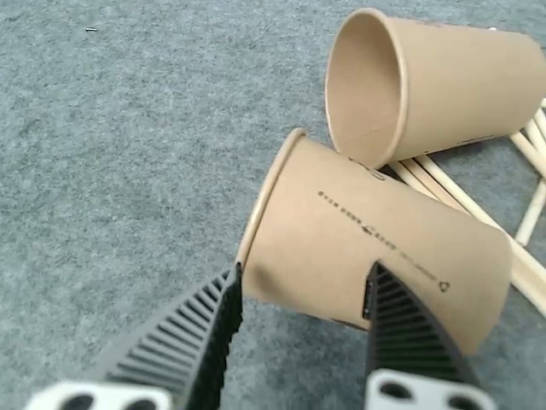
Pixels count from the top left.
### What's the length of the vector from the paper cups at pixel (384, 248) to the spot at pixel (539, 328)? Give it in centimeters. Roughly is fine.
Just about 10cm.

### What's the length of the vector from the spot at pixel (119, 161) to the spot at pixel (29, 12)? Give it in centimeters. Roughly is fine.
Just about 18cm.

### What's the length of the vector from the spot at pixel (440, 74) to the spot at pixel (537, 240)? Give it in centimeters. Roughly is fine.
Just about 9cm.

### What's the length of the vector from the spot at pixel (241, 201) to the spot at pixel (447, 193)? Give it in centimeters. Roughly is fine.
Just about 10cm.

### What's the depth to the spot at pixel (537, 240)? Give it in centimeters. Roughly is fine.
Looks like 18cm.

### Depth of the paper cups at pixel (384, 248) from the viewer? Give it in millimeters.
Around 123mm.

